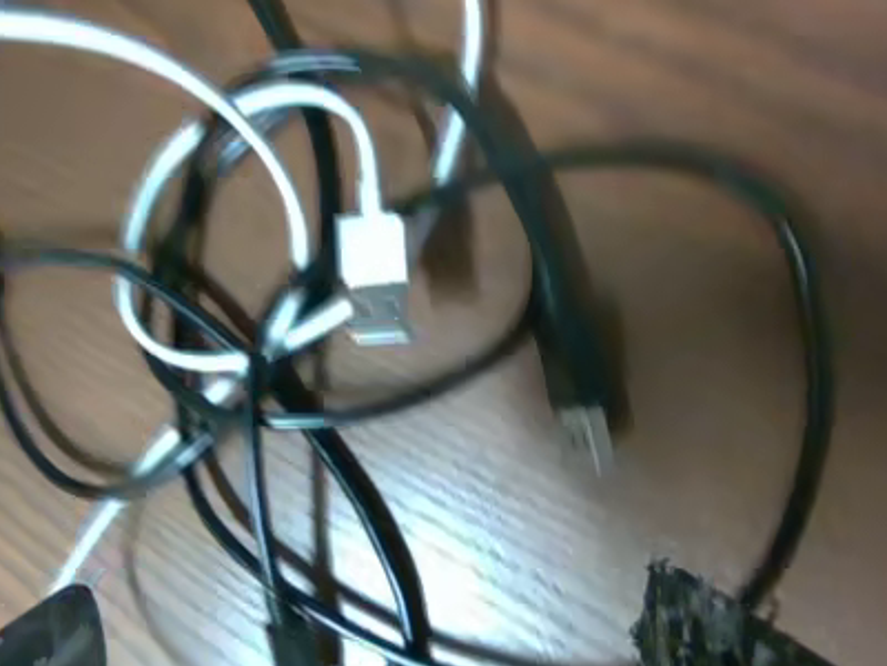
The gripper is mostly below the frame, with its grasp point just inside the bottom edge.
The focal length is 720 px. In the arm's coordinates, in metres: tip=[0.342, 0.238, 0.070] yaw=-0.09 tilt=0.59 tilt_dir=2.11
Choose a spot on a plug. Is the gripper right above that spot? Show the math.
Plug: pixel (371, 229)
Spot straight below the gripper: (479, 558)
Offset right in the image: about -0.017 m
Offset up in the image: about 0.073 m
Image right, in the arm's axes = (cos(yaw), sin(yaw)) = (cos(-0.09), sin(-0.09)) = (0.996, -0.090)
Image up, in the arm's axes = (-sin(yaw), cos(yaw)) = (0.090, 0.996)
Move = offset right * image right + offset up * image up = -0.017 * (0.996, -0.090) + 0.073 * (0.090, 0.996) = (-0.010, 0.074) m
New position = tip + move = (0.342, 0.238) + (-0.010, 0.074) = (0.332, 0.312) m
Length of the move = sqrt((-0.010)^2 + 0.074^2) = 0.075 m
Lined up (within 0.02 m)? 0.075 >= 0.02, so no
